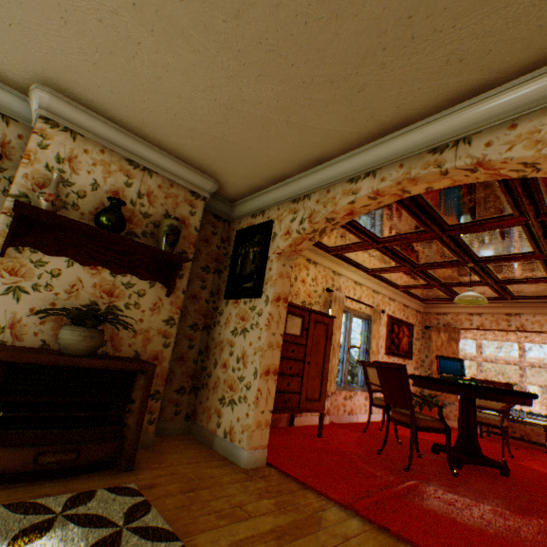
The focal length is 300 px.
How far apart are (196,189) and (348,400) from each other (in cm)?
507

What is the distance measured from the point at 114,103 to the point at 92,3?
94 cm

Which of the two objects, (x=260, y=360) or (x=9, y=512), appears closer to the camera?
(x=9, y=512)

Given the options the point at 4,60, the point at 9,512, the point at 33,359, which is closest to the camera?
the point at 9,512

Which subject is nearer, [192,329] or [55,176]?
[55,176]

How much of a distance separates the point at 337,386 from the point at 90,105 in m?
5.88

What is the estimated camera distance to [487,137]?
7.32 ft

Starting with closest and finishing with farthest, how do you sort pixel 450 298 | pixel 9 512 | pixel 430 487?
pixel 9 512 < pixel 430 487 < pixel 450 298

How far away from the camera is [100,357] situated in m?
2.60

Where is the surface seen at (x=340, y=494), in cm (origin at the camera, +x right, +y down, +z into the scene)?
(61, 201, 273)

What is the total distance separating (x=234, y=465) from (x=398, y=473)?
197cm

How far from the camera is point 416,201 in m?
3.69

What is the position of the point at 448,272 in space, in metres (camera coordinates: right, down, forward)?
(3.44, -0.01, 5.99)

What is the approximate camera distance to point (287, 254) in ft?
12.0

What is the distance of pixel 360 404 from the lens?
21.4 feet

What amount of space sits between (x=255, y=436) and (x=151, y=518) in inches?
53.4

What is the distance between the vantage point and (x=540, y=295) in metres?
6.52

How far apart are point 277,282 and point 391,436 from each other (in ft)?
13.2

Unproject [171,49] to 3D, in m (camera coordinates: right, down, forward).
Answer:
(-0.76, -1.65, 2.26)

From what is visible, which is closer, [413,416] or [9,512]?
[9,512]

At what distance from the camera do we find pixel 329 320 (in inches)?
193

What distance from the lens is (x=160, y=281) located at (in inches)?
135

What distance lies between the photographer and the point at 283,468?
123 inches
